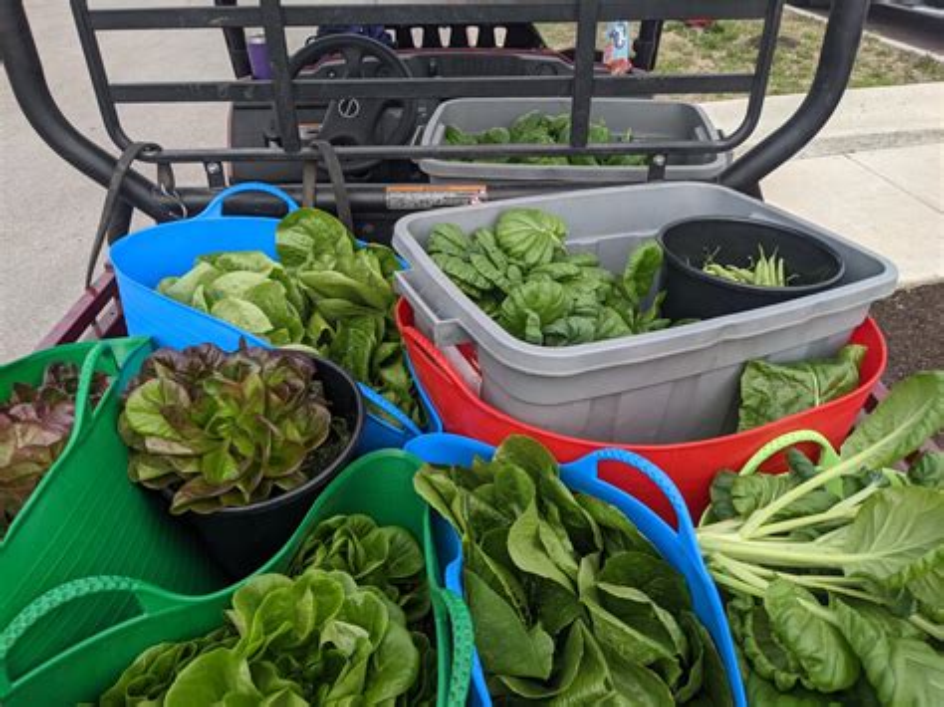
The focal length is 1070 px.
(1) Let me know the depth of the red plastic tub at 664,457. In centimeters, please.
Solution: 107.9
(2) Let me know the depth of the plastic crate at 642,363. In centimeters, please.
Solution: 107.9
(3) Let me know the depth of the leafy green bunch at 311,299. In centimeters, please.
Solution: 134.9
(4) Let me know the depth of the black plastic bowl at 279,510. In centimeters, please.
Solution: 108.2
